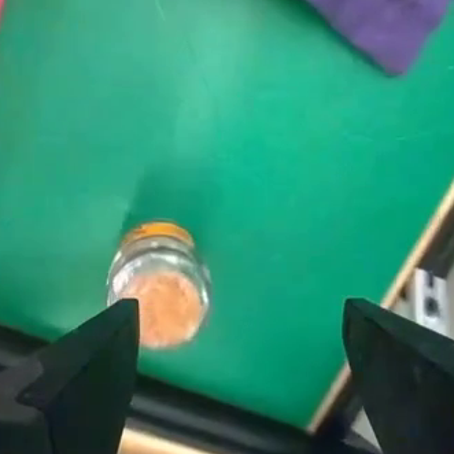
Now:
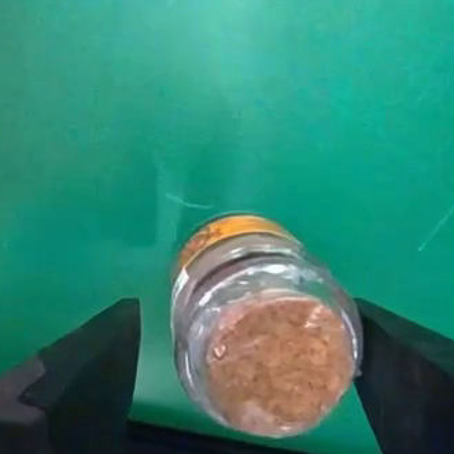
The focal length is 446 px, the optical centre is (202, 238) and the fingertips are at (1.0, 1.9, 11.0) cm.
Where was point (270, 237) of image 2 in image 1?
[175, 240]
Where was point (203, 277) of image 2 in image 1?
[129, 256]
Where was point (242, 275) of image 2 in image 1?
[149, 258]
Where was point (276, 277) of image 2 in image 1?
[168, 262]
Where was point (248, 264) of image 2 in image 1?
[155, 253]
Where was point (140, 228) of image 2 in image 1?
[97, 220]
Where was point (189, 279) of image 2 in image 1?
[122, 255]
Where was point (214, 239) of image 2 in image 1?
[142, 235]
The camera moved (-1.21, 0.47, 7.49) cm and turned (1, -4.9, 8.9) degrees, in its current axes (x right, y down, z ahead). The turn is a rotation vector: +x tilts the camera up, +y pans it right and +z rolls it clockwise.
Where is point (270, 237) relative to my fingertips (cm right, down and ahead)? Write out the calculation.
Match in image 1: (175, 240)
Lens distortion: small
Corrected for the turn = (175, 240) rotated by (-1, 4.9, -8.9) degrees = (214, 249)
Shift in x = 214 - 270 = -56 px
Pixels from centre = 214 - 202 = 12 px
Depth = (focal length * move right - pixels from centre * move ahead) / shift = (446 * (-1.21) - 12 * 7.49) / (-56) = (-539.66 - 89.88) / (-56) = -629.54 / (-56) = 11.2 cm
Right of the camera = (x - centre x) * depth / focal length = (270 - 202) * 11.2 / 446 = 1.7 cm
Down from the camera = (y - centre y) * depth / focal length = (237 - 238) * 11.2 / 446 = 0.0 cm
Offset = (right, down, depth) - fingertips = (1.7, 0.0, 11.2) - (1.0, 1.9, 11.0) = (0.7, -1.9, 0.2) cm
Would closing now pinch that exact spot? maybe
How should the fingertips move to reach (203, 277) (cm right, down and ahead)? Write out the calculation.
Match in image 1: (129, 256)
Lens distortion: small
Corrected for the turn = (129, 256) rotated by (-1, 4.9, -8.9) degrees = (172, 272)
Shift in x = 172 - 203 = -31 px
Pixels from centre = 172 - 202 = -30 px
Depth = (focal length * move right - pixels from centre * move ahead) / shift = (446 * (-1.21) - (-30) * 7.49) / (-31) = (-539.66 - (-224.7)) / (-31) = -314.96 / (-31) = 10.2 cm
Right of the camera = (x - centre x) * depth / focal length = (203 - 202) * 10.2 / 446 = 0.0 cm
Down from the camera = (y - centre y) * depth / focal length = (277 - 238) * 10.2 / 446 = 0.9 cm
Offset = (right, down, depth) - fingertips = (0.0, 0.9, 10.2) - (1.0, 1.9, 11.0) = (-1.0, -1.0, -0.8) cm
Would closing now pinch that exact spot? maybe
